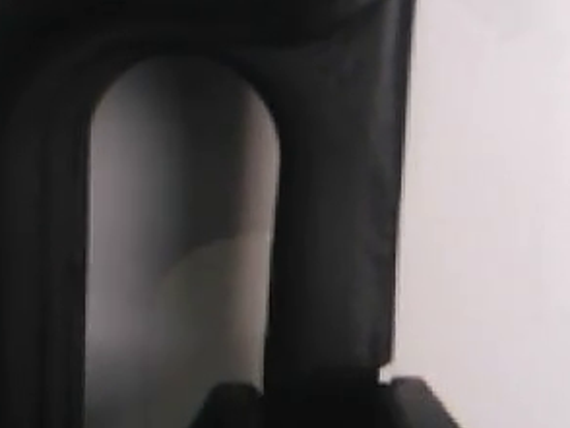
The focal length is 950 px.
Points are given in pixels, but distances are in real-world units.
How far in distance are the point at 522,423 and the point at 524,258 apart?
2.6 centimetres

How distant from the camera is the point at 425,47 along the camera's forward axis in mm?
138

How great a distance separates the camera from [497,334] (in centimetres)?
14.5

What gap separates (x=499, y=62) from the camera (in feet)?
0.456

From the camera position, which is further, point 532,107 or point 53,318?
point 532,107

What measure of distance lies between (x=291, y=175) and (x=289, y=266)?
1.1 cm

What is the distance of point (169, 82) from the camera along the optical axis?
13.7 centimetres

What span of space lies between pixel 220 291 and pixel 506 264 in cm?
4.4

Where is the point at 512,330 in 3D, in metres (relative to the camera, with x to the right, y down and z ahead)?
(0.035, 0.018, 0.145)

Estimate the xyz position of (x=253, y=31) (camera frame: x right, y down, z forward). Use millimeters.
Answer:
(-3, -19, 98)

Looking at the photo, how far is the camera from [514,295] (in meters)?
0.144

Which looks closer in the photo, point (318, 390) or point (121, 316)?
point (318, 390)

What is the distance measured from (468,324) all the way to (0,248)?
7.4 centimetres

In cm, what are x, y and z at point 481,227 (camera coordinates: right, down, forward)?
(3.0, 0.2, 14.3)

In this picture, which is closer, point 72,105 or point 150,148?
point 72,105

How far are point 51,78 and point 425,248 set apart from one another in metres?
0.064

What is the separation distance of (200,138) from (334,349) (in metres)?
0.043

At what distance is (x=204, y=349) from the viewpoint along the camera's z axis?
145mm

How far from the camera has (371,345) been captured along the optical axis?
0.368ft

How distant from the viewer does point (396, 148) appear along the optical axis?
0.361 ft

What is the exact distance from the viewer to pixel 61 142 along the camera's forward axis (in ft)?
0.385
